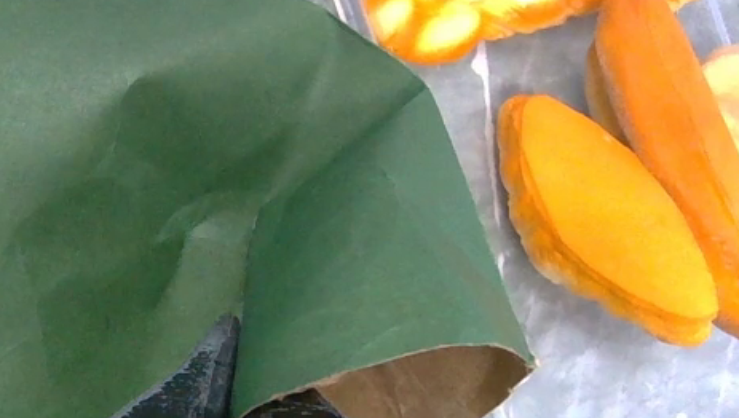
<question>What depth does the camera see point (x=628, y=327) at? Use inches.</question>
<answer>15.5 in, roughly.</answer>
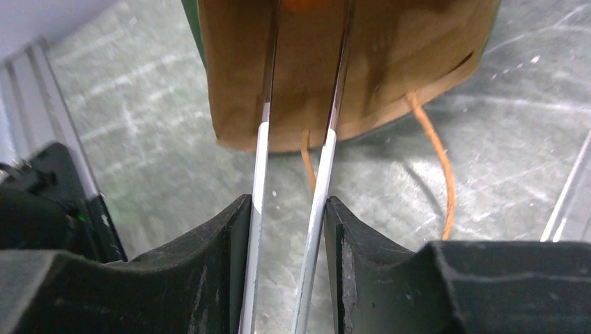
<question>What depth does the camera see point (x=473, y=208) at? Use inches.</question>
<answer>7.3 in, roughly.</answer>
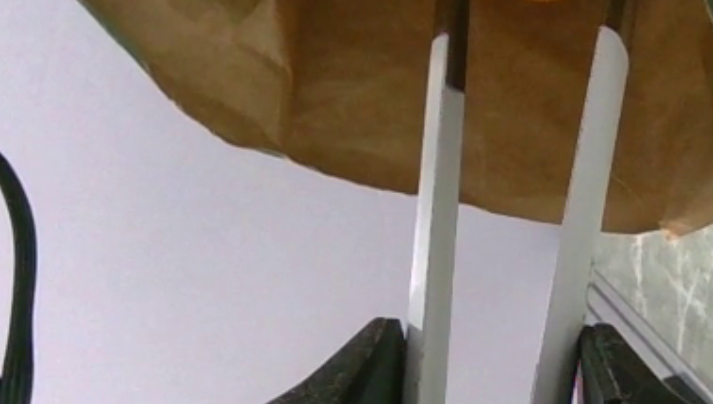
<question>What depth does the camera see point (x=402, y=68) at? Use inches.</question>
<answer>8.7 in, roughly.</answer>
